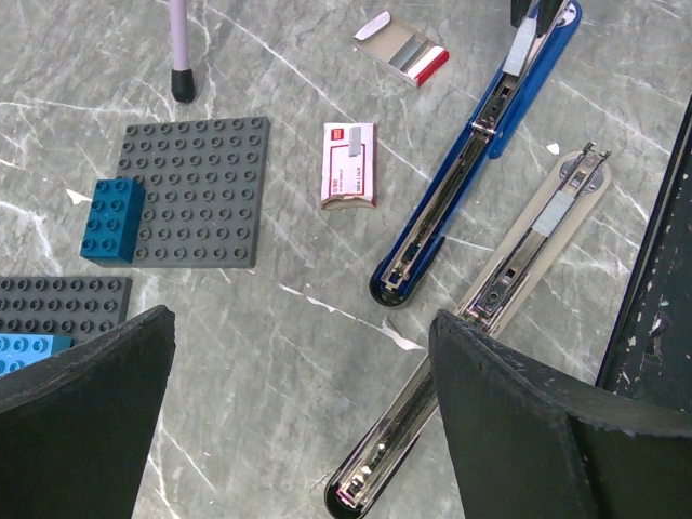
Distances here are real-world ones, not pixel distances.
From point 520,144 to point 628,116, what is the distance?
7.8cm

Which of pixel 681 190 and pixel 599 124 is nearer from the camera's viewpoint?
pixel 681 190

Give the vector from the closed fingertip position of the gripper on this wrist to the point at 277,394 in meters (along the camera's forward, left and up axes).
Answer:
(0.166, 0.032, -0.073)

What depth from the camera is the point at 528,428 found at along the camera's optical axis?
0.081 metres

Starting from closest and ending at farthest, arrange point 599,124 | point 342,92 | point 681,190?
1. point 681,190
2. point 599,124
3. point 342,92

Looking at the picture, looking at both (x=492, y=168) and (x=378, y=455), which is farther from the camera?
(x=492, y=168)

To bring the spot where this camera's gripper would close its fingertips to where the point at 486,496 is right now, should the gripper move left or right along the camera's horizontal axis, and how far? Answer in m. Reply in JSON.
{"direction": "right", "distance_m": 0.044}

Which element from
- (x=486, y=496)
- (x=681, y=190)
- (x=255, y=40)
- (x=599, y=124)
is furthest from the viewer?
(x=255, y=40)

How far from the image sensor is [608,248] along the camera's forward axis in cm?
31.8

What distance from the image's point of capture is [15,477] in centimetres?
6.9

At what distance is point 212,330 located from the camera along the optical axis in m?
0.335

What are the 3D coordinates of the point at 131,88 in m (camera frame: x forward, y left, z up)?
(0.420, 0.199, 0.159)

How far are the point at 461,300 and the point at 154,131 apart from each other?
0.938 ft

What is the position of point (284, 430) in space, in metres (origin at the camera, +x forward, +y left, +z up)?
(0.306, 0.041, -0.113)

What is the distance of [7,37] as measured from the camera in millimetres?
467

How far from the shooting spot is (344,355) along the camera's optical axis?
1.041 ft

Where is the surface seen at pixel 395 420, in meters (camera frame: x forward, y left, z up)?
(0.285, -0.029, -0.098)

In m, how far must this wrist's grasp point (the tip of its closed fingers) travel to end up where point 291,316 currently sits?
0.185

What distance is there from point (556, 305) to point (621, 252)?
2.23 inches

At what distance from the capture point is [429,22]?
398mm

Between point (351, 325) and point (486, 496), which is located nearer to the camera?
point (486, 496)

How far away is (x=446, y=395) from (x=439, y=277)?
0.659ft

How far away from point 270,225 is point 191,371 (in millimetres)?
122

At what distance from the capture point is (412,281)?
303 millimetres

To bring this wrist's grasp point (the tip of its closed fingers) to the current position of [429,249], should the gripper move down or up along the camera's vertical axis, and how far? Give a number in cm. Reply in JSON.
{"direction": "up", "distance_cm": 2.5}

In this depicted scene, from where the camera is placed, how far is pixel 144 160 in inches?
14.96

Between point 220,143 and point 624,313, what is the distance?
0.314 meters
